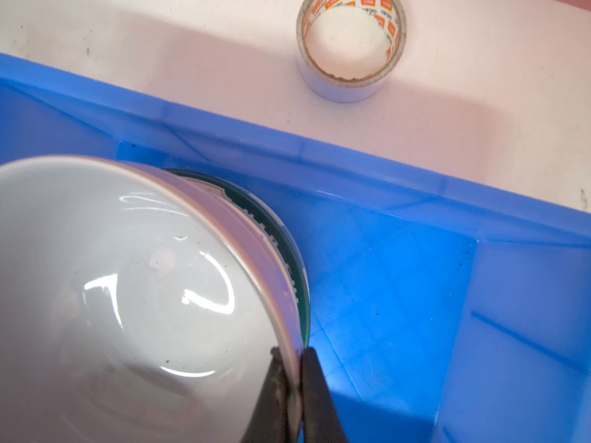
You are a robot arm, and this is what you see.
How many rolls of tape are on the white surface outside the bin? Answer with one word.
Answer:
One
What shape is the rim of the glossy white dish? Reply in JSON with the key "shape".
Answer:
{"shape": "round"}
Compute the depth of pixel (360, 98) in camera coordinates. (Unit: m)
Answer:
~0.22 m
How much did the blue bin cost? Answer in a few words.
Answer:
Can't tell from the photo.
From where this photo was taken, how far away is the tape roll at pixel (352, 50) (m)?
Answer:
~0.22 m
